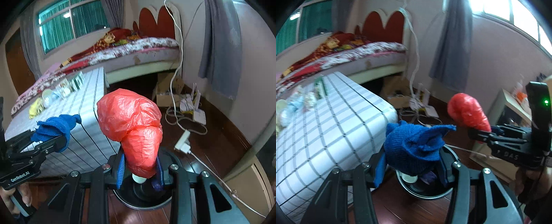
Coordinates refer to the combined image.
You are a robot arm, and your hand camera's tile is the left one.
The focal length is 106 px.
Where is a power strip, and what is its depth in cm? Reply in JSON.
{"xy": [183, 144], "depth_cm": 55.1}
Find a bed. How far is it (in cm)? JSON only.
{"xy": [131, 50], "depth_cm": 68.3}
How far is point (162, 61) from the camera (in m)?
0.809
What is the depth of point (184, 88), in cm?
101.4
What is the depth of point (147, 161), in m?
0.087
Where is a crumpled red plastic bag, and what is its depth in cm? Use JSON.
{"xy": [133, 127], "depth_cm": 9.5}
